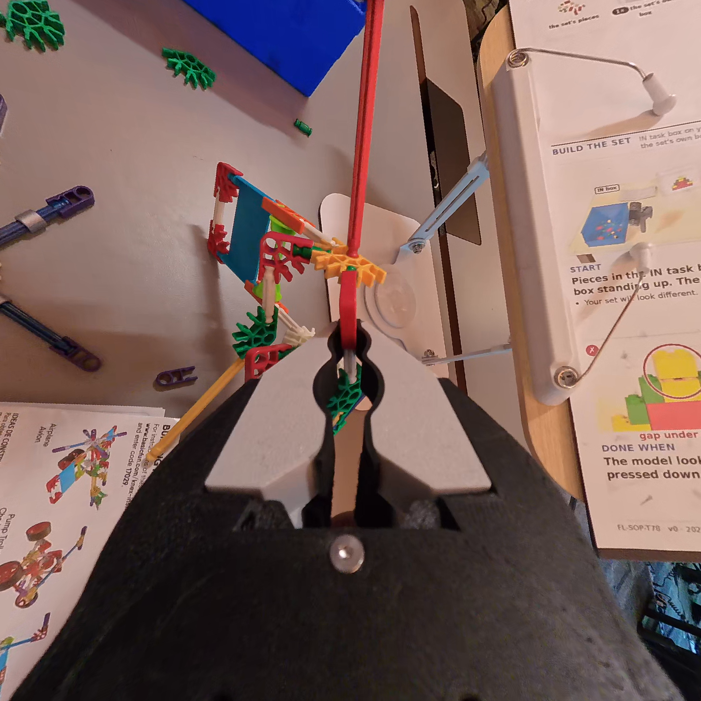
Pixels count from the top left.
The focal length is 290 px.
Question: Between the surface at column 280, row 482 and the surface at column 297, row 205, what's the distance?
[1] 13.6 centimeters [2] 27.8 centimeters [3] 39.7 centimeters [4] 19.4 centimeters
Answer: [2]

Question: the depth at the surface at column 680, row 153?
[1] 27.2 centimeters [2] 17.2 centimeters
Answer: [2]

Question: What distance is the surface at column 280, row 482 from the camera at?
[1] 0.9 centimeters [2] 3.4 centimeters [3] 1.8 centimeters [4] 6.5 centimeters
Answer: [4]

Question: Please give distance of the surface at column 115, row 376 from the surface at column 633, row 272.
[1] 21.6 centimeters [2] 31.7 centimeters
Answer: [2]

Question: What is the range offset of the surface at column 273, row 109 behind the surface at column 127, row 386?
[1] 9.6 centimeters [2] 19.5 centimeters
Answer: [1]

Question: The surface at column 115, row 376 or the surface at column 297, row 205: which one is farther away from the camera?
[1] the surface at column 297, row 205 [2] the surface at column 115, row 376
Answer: [1]

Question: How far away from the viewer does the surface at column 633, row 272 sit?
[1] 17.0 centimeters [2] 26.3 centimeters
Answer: [1]

